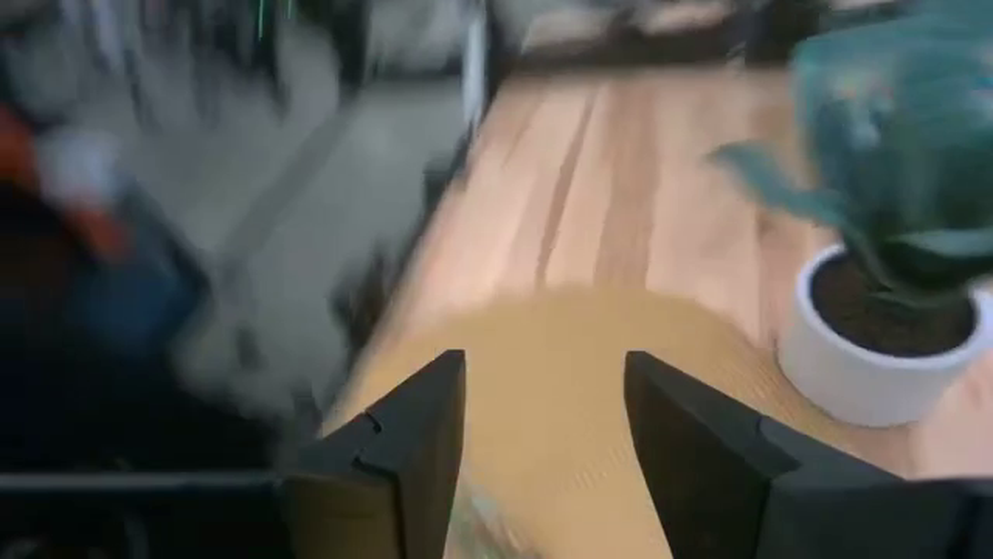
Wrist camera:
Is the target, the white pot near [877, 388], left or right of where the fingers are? The answer is right.
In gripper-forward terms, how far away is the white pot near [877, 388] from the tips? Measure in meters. Approx. 0.148 meters.
